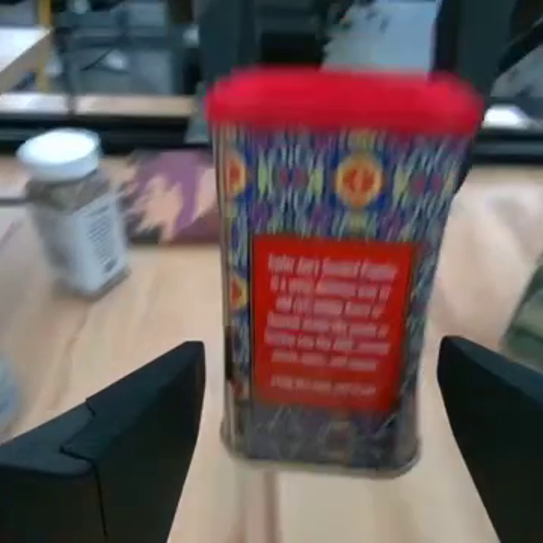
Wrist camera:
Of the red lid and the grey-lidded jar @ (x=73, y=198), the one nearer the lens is the red lid.
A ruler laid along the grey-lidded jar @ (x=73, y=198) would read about 11.2 centimeters.
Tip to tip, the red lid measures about 4.2 centimeters.
